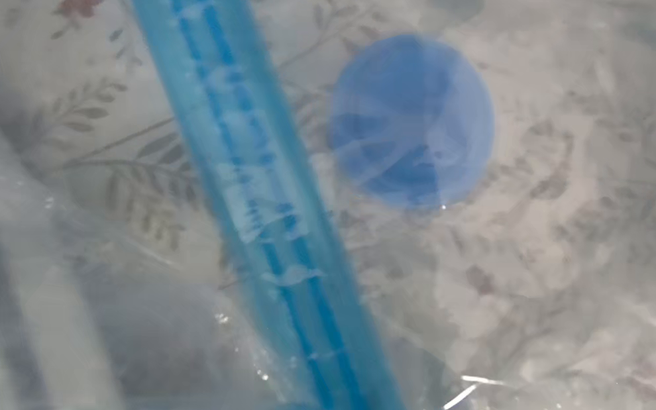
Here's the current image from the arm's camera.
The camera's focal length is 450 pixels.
Could you estimate how far the round blue valve at (409,121) is from the camera? Tell me briefly.

14.8 cm.

At what distance from the camera does point (526,53) appear? Tell me briefly.

It's 15.3 cm away.

Along the viewing direction, how far away is point (444,326)? Tell me briefly.

Roughly 13.7 cm from the viewpoint.

Tell me the distance between the round blue valve at (409,121) and point (526,53). Tell me briefly.

Around 5.0 cm, point to point.

